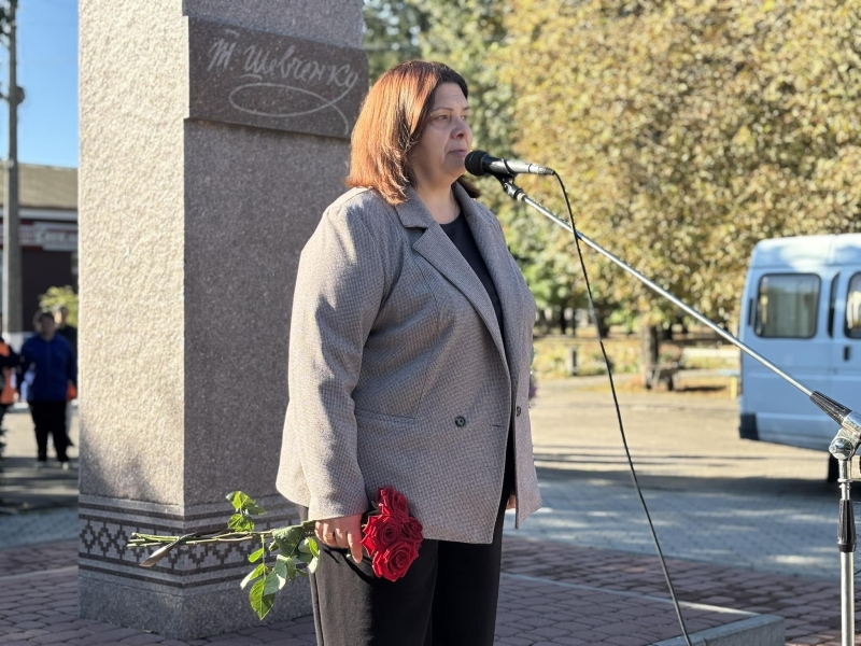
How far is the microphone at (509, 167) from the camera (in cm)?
371.5
